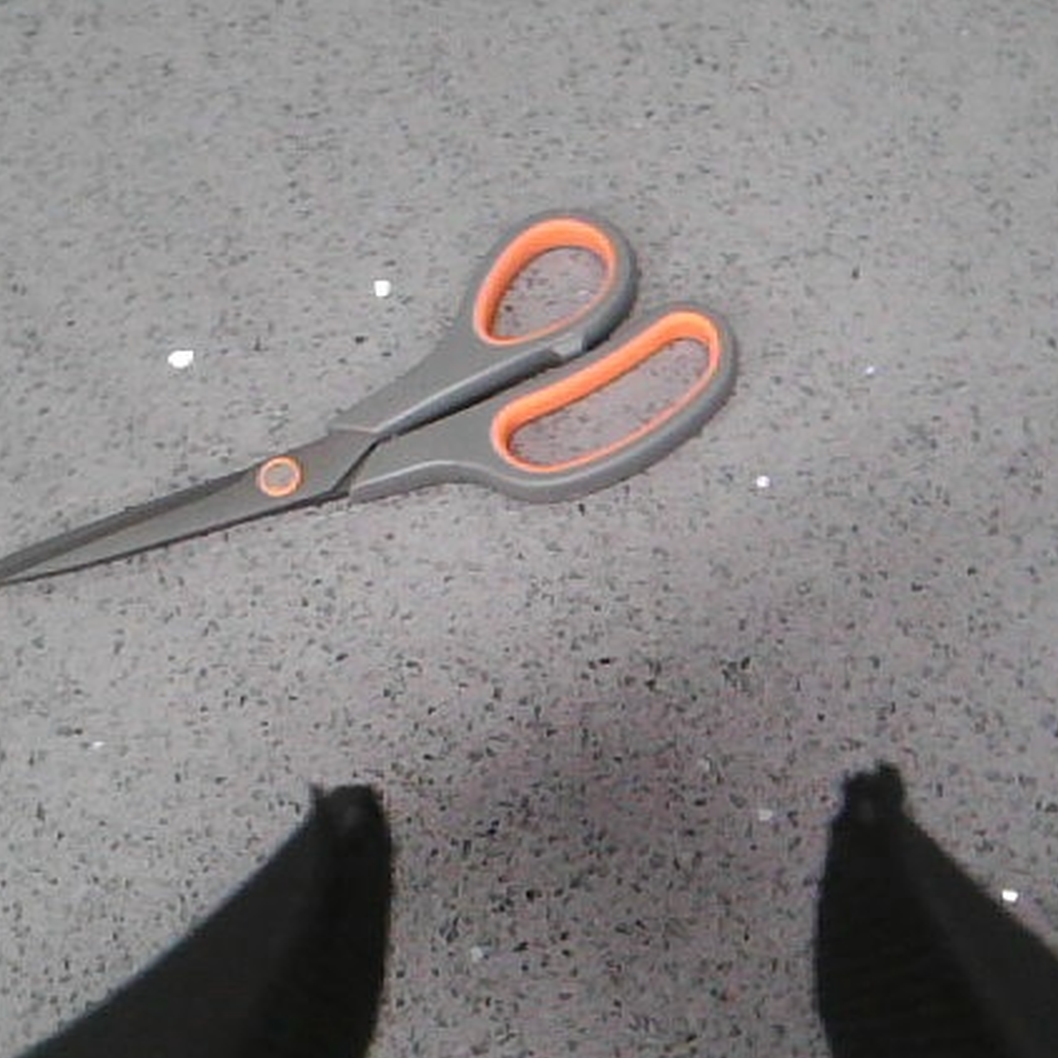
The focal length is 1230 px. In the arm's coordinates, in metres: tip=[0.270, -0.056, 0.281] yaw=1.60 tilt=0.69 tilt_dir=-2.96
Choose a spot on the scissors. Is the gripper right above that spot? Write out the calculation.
Scissors: pixel (445, 424)
Spot straight below the gripper: (674, 921)
Offset right in the image ≈ -0.058 m
Offset up in the image ≈ 0.118 m
Image right, in the arm's axes = (cos(yaw), sin(yaw)) = (cos(1.60), sin(1.60)) = (-0.029, 1.000)
Image up, in the arm's axes = (-sin(yaw), cos(yaw)) = (-1.000, -0.029)
Move = offset right × image right + offset up × image up = -0.058 × (-0.029, 1.000) + 0.118 × (-1.000, -0.029) = (-0.116, -0.061) m
Goal = tip + move = (0.270, -0.056) + (-0.116, -0.061) = (0.154, -0.117) m
Distance to move = √((-0.116)² + (-0.061)²) = 0.131 m
Lined up (within 0.02 m)? 0.131 ≥ 0.02, so no
